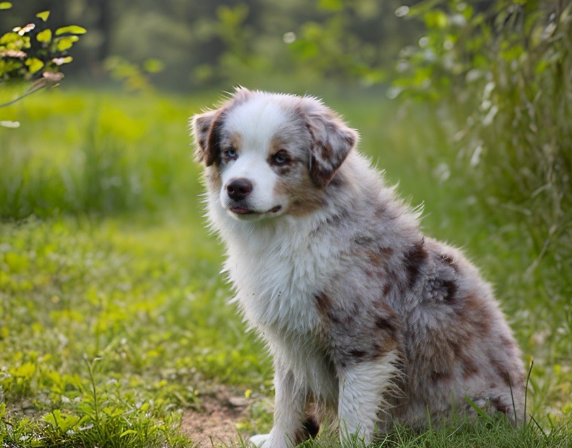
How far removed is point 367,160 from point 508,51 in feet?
6.31

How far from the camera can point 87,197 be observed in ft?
23.9

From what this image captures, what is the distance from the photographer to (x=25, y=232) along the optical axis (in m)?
5.76

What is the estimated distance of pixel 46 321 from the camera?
16.1 ft

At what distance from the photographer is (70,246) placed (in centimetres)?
590

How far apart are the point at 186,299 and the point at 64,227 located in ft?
4.27

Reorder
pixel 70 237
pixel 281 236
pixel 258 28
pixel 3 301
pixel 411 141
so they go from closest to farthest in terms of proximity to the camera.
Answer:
1. pixel 281 236
2. pixel 3 301
3. pixel 70 237
4. pixel 411 141
5. pixel 258 28

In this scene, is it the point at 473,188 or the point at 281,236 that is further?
the point at 473,188

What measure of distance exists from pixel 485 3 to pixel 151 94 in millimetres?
6751

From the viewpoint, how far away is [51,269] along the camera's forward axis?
5532mm

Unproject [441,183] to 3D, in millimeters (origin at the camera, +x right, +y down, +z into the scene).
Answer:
(1573, -409, 7327)

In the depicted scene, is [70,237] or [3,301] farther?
[70,237]

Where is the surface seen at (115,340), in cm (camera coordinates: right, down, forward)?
(-109, 74, 463)

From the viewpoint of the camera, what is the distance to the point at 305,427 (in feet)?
12.2

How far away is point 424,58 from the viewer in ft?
20.5

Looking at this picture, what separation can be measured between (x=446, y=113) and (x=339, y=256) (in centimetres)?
510

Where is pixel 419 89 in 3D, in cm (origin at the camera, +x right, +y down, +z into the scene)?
(118, -120, 640)

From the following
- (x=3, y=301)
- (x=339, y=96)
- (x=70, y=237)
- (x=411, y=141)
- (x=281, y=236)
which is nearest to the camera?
(x=281, y=236)

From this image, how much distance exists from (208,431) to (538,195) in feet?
9.43

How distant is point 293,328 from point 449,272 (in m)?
0.78

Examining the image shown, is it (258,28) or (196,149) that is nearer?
(196,149)

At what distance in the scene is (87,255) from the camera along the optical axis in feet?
19.5

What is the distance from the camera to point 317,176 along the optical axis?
3323mm
